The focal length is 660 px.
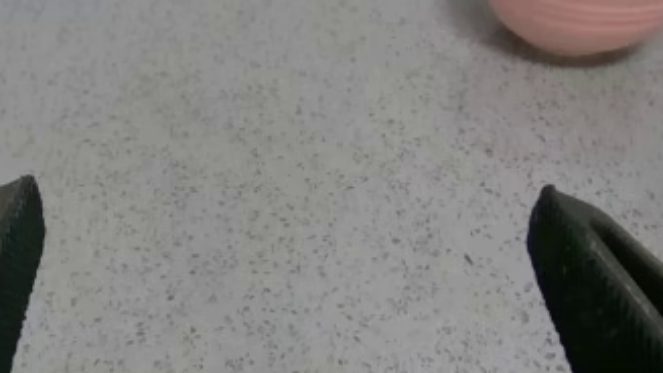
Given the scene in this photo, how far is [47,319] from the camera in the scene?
0.956 ft

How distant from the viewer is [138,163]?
37.7 cm

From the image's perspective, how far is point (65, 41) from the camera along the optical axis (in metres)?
0.468

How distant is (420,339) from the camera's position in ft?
1.000

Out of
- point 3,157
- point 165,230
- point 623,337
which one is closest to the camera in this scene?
point 623,337

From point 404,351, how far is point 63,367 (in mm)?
153

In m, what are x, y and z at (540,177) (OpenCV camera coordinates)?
(0.116, -0.004, 0.395)

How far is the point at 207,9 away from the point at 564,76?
0.859 feet

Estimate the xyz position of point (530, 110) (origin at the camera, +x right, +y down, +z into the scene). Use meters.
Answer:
(0.122, -0.047, 0.441)

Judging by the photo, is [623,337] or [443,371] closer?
[623,337]

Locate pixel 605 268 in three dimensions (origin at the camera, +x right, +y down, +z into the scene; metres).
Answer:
(0.039, 0.012, 0.102)

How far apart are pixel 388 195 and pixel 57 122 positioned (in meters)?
0.211

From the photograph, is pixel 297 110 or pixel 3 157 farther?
pixel 297 110

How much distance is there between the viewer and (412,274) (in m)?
0.333

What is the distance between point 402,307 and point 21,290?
0.235 m

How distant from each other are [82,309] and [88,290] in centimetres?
1.1

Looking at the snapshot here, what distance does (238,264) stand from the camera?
327 mm

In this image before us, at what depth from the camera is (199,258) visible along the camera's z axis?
328 millimetres

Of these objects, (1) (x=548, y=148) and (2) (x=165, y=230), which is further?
(1) (x=548, y=148)

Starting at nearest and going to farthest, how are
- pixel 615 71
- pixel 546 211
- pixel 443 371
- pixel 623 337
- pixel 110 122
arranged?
1. pixel 623 337
2. pixel 546 211
3. pixel 443 371
4. pixel 110 122
5. pixel 615 71

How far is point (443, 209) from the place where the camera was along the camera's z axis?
0.369 m

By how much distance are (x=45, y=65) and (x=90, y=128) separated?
8.6 cm

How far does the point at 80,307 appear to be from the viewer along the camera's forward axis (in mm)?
298
